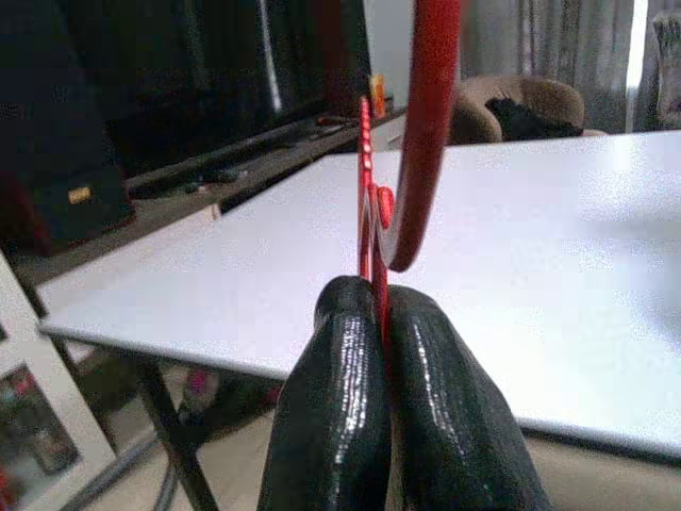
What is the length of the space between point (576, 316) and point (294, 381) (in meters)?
0.30

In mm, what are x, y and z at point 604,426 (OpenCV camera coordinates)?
(140, 90, 229)

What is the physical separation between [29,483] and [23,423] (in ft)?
0.49

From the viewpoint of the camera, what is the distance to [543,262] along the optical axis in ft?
1.28

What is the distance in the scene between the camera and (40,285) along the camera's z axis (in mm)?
933

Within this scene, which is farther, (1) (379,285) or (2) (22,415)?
(2) (22,415)

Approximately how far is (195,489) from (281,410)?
0.66 m

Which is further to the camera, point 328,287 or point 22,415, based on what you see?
point 22,415

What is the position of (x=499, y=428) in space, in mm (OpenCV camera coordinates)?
(22, 24, 61)

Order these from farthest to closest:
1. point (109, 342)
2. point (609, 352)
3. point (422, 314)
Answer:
point (109, 342)
point (609, 352)
point (422, 314)

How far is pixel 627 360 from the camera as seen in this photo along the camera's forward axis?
267 millimetres

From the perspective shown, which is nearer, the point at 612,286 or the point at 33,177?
the point at 612,286

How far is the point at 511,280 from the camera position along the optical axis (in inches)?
14.64

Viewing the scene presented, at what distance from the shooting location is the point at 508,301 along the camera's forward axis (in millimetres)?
345

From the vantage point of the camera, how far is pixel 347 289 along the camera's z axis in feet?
0.28

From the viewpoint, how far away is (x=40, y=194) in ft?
3.06

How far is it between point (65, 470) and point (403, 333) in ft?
4.04

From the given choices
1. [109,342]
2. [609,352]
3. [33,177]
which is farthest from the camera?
[33,177]

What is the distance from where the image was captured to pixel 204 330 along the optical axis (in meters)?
0.39

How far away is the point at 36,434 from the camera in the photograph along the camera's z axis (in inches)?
37.89

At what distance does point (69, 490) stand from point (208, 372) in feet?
3.09

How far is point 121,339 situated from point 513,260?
369 mm

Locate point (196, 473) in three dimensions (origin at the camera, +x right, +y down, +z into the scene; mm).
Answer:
(-208, 307, 613)
